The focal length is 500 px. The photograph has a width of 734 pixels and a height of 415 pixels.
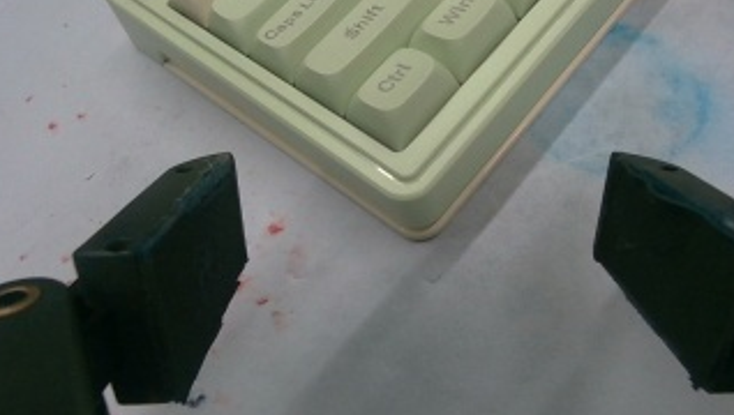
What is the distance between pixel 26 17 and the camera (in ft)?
0.77

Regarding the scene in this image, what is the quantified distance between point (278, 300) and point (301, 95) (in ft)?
0.17

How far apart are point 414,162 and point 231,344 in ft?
0.22

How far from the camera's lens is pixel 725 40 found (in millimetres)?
127

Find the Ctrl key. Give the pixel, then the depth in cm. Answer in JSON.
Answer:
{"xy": [402, 86], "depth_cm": 11.4}

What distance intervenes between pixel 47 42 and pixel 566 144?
215mm

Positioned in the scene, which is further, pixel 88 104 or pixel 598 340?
pixel 88 104

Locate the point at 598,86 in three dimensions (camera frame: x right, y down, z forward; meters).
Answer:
(0.063, -0.033, 0.132)

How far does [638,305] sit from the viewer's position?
0.298 feet

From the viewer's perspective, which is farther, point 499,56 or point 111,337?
point 499,56

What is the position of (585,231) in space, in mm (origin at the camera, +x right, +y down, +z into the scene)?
(52, 6, 116)

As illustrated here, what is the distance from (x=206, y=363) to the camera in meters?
0.13

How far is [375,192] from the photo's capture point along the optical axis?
11.8cm

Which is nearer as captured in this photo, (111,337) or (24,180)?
(111,337)

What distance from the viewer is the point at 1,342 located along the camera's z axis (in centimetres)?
6.4

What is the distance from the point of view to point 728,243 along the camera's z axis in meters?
0.07

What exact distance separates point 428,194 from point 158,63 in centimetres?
12.9

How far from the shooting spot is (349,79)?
0.12m
